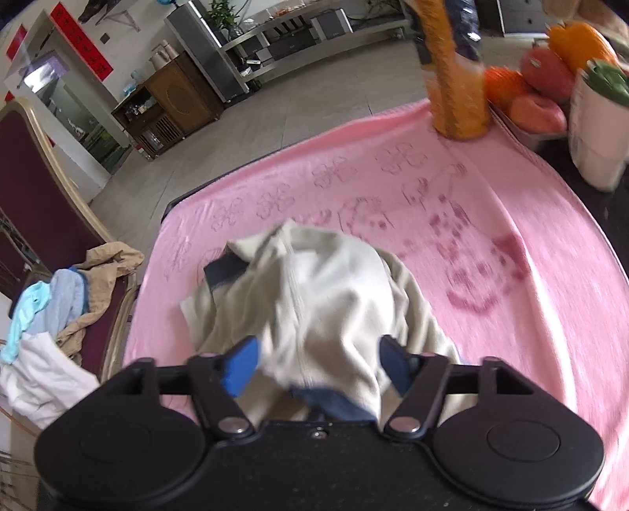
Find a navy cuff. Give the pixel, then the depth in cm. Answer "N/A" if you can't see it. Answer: (224, 271), 34.5 centimetres
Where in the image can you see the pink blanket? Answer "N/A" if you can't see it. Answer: (511, 236)
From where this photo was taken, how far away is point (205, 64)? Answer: 161.9 centimetres
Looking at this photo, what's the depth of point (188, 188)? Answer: 149.3 centimetres
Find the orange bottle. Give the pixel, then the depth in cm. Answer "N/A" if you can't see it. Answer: (456, 90), 27.7 centimetres
